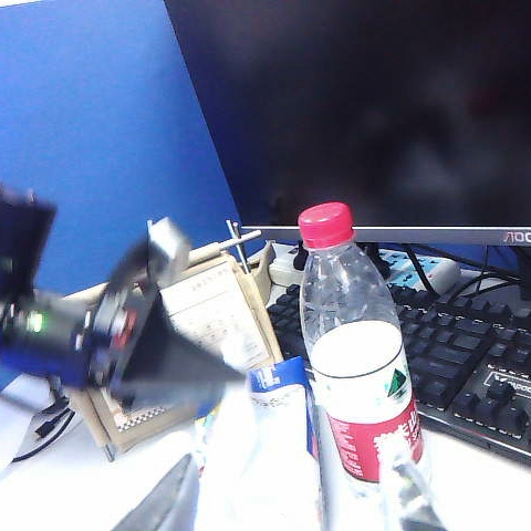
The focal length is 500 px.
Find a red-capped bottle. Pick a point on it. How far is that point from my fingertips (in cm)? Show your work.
Where the fingertips would meet: at (290, 459), depth ≈ 9.6 cm
Red-capped bottle: at (349, 315), depth ≈ 30.4 cm
Forward = object depth - fingertip depth = 30.4 - 9.6 = 20.8 cm
Right of the fingertips ≈ 1.6 cm
Down from the fingertips ≈ -0.6 cm
Total distance = √(forward² + right² + down²) = √(20.8² + 1.6² + (-0.6)²) = 20.9 cm
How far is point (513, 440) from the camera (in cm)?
36.4
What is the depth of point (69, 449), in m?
0.531
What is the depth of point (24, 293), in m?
0.334
